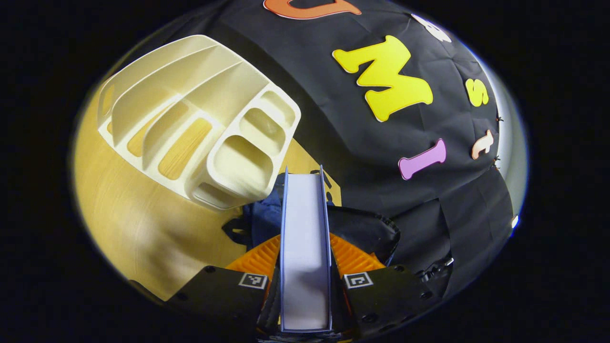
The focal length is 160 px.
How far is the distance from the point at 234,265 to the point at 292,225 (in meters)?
0.062

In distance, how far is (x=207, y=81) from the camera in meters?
0.206

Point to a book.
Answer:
(305,247)

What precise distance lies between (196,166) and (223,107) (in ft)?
0.528

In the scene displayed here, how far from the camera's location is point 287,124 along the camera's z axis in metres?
0.270

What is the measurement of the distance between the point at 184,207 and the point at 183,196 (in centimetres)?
2.4

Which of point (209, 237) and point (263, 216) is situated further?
point (263, 216)

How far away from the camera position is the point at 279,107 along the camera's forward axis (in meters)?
0.265

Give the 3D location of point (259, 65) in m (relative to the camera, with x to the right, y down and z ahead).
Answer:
(-0.143, -0.400, 0.350)

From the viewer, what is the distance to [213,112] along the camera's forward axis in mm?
284

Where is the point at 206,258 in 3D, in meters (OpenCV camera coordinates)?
(-0.178, 0.176, 0.188)

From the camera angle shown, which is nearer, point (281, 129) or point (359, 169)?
point (281, 129)

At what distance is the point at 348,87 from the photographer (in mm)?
405

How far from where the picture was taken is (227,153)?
0.193 m

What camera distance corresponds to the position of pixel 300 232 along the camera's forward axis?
116 millimetres

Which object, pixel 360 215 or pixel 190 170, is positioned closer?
pixel 190 170

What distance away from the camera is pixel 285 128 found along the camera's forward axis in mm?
259

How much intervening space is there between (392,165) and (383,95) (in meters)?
0.354
